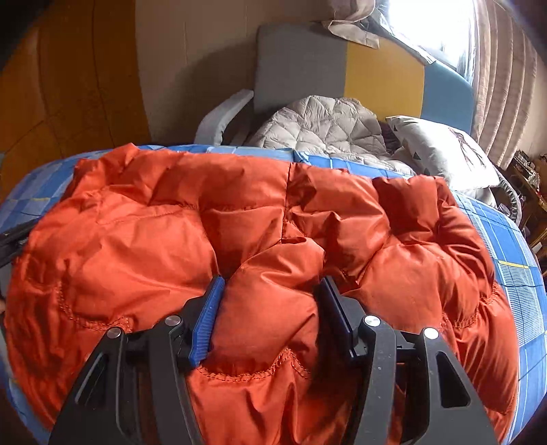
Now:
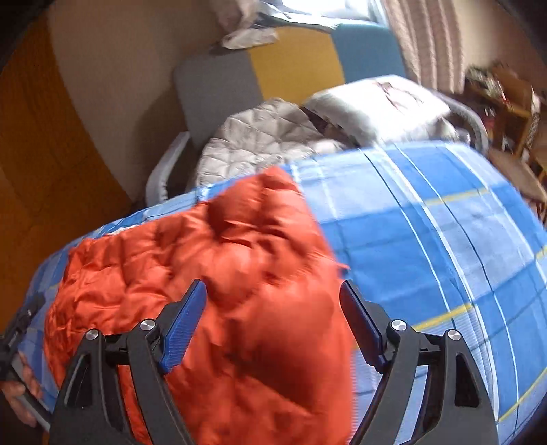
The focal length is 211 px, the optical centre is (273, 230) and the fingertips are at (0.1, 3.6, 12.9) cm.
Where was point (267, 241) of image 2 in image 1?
[472, 261]
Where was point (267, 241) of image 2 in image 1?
[471, 261]
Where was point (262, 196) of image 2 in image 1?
[440, 208]
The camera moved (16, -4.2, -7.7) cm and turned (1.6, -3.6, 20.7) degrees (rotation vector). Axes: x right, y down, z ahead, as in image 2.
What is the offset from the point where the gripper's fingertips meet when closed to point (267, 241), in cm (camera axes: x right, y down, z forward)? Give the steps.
Match in image 1: (472, 261)
Lens distortion: too large to triangulate
Depth by eye ≈ 16.8 cm
Right of the camera = (x - centre x) * depth / focal length = (267 - 273) * 16.8 / 211 = -0.5 cm
Down from the camera = (y - centre y) * depth / focal length = (241 - 230) * 16.8 / 211 = 0.9 cm
From the fingertips = (right, down, depth) - fingertips = (-0.5, 0.9, 16.8) - (0.1, 3.6, 12.9) = (-0.6, -2.7, 3.9) cm
Between the fingers? no
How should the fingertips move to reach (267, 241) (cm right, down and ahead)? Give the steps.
Match in image 1: (471, 261)
Lens distortion: too large to triangulate
Depth by eye ≈ 16.8 cm
Right of the camera = (x - centre x) * depth / focal length = (267 - 273) * 16.8 / 211 = -0.5 cm
Down from the camera = (y - centre y) * depth / focal length = (241 - 230) * 16.8 / 211 = 0.9 cm
From the fingertips = (right, down, depth) - fingertips = (-0.5, 0.9, 16.8) - (0.1, 3.6, 12.9) = (-0.6, -2.7, 3.9) cm
Between the fingers? no
